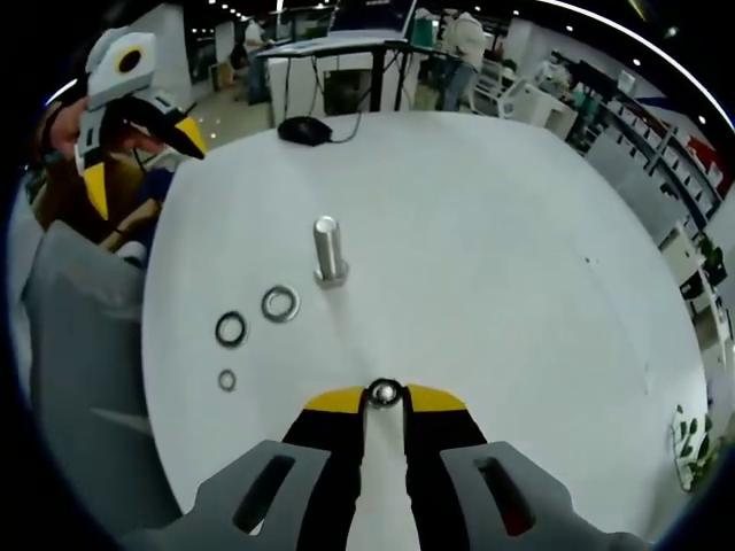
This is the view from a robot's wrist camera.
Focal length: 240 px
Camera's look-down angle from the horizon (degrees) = 58
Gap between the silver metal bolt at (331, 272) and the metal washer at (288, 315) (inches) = 1
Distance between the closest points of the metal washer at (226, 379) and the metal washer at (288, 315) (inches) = 2
